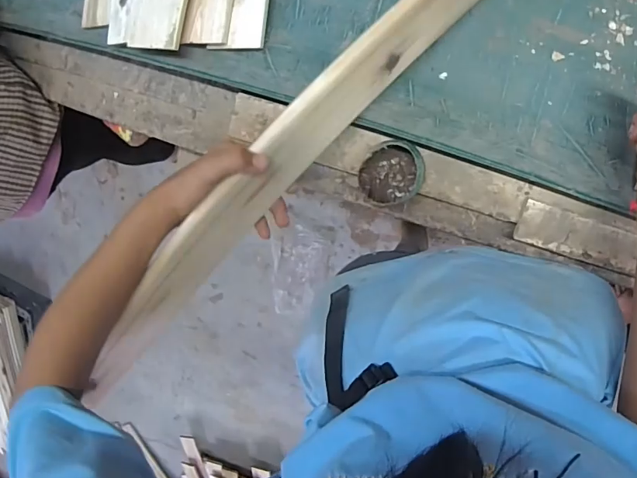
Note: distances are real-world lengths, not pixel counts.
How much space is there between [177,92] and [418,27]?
32.9 cm

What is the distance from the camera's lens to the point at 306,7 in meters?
0.498

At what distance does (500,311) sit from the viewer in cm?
38.1

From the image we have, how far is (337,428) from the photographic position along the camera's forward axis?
31.2 cm

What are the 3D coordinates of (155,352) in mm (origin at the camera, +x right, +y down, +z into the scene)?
(-656, 438, 1774)

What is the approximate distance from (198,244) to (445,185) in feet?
0.846

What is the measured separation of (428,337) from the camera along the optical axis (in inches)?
15.17

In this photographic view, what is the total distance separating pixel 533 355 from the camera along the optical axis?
13.89 inches

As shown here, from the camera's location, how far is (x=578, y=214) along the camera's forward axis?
44.2cm

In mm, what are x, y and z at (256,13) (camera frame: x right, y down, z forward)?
(-80, -243, 488)

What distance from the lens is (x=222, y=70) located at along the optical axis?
51.2 cm

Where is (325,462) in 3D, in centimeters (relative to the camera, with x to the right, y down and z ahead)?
(-0.2, 14.3, 28.6)

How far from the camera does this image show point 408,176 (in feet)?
1.561

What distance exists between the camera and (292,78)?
49.3 centimetres
